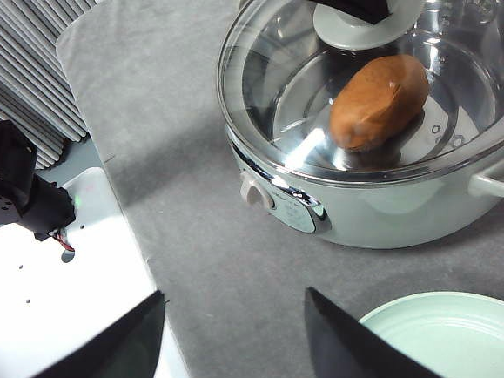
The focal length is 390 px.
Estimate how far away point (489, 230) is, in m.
0.336
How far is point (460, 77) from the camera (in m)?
0.345
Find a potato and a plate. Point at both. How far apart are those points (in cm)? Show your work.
Potato: at (379, 100), depth ≈ 30.5 cm
Plate: at (433, 347), depth ≈ 31.0 cm
Offset in the image plane ≈ 19.7 cm
Depth offset = 31.0 − 30.5 = 0.5 cm
Total distance = √(offset in the image plane² + depth offset²) = √(19.7² + 0.5²) = 19.7 cm
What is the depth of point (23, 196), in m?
0.423
